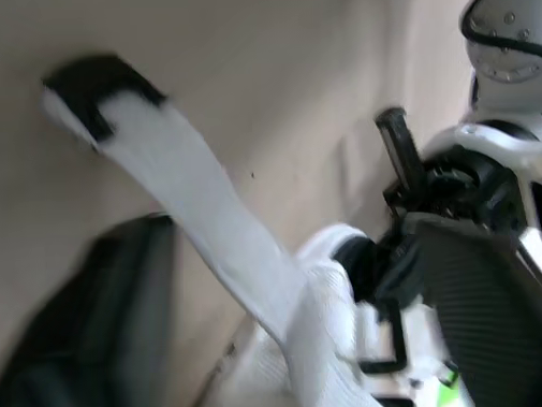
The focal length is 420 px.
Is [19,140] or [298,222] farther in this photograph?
[298,222]

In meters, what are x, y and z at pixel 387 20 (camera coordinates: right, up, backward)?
(0.079, 0.124, -0.281)

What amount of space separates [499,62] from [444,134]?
0.183 ft

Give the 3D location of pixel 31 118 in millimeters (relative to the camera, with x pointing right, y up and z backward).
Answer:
(-56, 20, -94)

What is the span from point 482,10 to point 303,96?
128 mm

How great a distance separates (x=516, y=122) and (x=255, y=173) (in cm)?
15.8

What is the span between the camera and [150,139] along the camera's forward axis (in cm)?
9.7

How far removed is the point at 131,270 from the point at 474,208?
0.19 meters

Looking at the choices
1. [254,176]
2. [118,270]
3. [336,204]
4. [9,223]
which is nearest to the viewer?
[118,270]

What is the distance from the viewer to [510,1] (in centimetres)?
22.9

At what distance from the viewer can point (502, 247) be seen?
0.08m

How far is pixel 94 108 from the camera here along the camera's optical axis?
91 mm

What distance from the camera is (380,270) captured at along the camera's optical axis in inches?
8.69

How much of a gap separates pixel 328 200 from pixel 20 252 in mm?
180

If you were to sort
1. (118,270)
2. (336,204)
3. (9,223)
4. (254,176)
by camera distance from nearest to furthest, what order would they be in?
(118,270) < (9,223) < (254,176) < (336,204)

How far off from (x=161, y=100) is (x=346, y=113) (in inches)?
6.70

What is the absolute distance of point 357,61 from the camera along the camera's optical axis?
255mm

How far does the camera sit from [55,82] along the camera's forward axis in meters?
0.09

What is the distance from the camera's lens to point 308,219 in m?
0.23

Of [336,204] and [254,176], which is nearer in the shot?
[254,176]

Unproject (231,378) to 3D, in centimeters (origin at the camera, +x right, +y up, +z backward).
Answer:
(-1.6, -7.0, -17.0)

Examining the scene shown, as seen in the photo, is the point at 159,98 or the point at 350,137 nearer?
the point at 159,98

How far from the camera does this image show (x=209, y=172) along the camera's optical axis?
102mm
